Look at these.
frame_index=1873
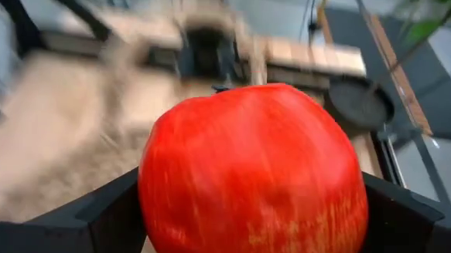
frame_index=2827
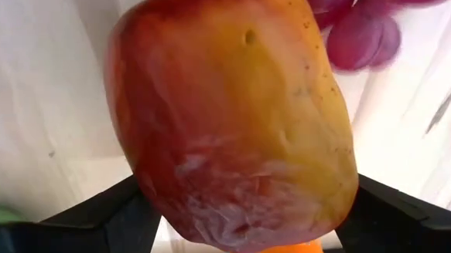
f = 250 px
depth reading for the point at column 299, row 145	63 mm.
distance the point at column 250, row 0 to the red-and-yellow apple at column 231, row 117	27 mm.
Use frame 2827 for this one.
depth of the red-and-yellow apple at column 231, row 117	60 mm.
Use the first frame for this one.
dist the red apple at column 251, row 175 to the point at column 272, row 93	32 mm.
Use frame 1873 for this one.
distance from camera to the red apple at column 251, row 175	69 mm.
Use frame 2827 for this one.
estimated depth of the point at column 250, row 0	57 mm.
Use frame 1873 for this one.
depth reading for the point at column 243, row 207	67 mm.
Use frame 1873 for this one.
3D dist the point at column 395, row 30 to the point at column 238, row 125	3201 mm.
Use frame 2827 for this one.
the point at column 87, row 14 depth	98 mm.
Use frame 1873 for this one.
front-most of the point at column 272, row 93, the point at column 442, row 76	The point at column 272, row 93.
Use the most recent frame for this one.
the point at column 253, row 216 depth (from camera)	70 mm.
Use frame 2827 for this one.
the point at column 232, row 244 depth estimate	76 mm.
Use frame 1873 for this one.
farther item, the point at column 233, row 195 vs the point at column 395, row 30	The point at column 395, row 30.
